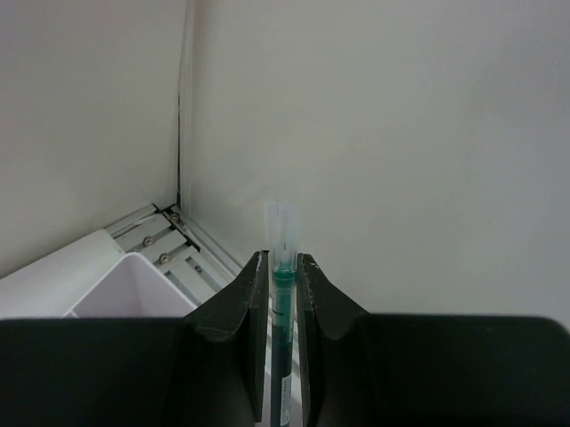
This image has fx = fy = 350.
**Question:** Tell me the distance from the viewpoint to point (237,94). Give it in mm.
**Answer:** 318

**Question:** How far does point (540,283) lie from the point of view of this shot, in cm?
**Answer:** 22.6

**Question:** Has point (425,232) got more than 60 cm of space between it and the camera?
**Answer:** no

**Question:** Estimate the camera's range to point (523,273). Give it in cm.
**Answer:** 23.0

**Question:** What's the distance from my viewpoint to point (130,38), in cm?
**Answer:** 27.0

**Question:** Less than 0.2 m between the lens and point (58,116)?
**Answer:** no

